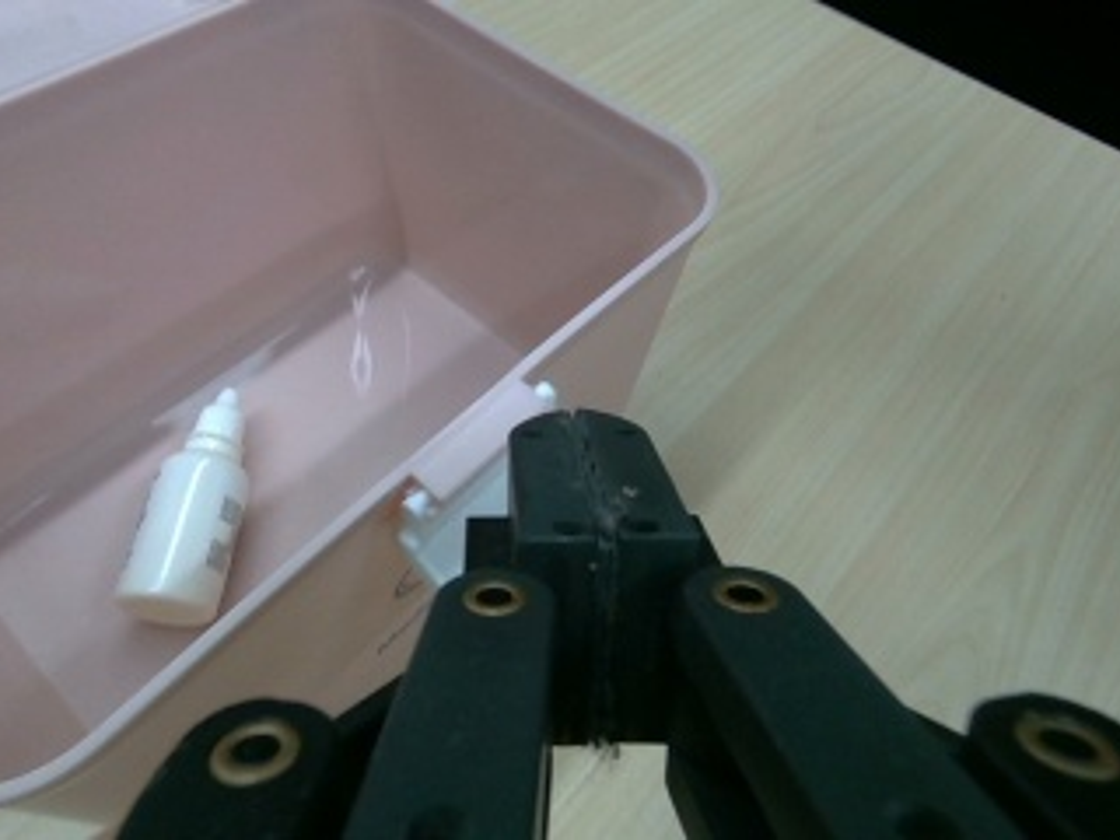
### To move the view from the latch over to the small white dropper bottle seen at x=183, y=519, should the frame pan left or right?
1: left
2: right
1

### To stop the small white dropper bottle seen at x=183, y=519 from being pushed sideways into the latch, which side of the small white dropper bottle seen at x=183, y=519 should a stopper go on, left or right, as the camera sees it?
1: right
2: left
1

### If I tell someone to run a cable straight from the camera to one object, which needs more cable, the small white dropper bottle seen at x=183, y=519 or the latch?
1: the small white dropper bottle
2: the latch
1

